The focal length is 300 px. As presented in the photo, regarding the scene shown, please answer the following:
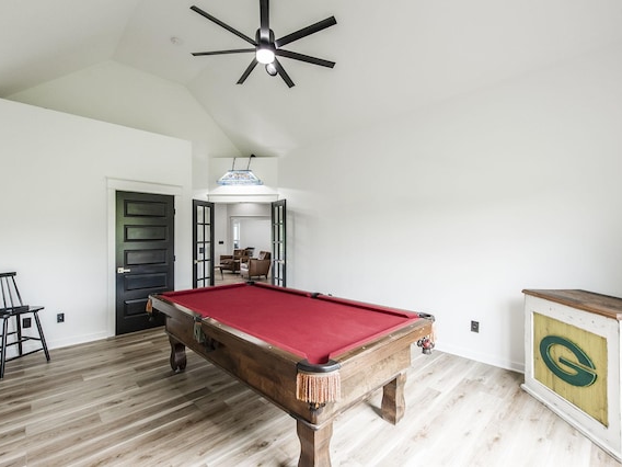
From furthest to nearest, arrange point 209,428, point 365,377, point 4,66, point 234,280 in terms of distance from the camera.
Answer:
point 234,280 → point 4,66 → point 209,428 → point 365,377

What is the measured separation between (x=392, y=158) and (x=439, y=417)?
2910 mm

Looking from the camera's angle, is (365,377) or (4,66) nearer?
(365,377)

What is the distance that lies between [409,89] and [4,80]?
15.3 ft

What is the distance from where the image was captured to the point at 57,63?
366cm

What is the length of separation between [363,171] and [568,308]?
2775 millimetres

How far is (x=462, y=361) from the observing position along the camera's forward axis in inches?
129

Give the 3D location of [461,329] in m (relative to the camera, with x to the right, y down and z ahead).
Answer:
(1.66, 1.06, 3.42)

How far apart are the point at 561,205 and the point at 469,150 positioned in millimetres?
992

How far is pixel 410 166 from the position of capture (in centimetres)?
382

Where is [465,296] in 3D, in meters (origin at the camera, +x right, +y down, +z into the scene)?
(1.69, 0.69, 3.37)

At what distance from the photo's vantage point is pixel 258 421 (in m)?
2.18

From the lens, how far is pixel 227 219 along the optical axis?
11.4 m

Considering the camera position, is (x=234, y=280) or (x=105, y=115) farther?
(x=234, y=280)

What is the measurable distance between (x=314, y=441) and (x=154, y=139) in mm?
4398

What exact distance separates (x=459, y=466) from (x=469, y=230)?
2.24 meters

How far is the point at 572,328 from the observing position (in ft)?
7.37

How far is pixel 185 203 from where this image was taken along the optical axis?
15.5ft

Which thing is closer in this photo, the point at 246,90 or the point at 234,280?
the point at 246,90

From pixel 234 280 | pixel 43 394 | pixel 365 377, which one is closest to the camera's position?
pixel 365 377

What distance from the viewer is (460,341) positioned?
3.43 m

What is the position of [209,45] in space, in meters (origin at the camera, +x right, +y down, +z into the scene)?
(-1.37, -2.52, 4.01)

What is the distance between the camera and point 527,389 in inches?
103
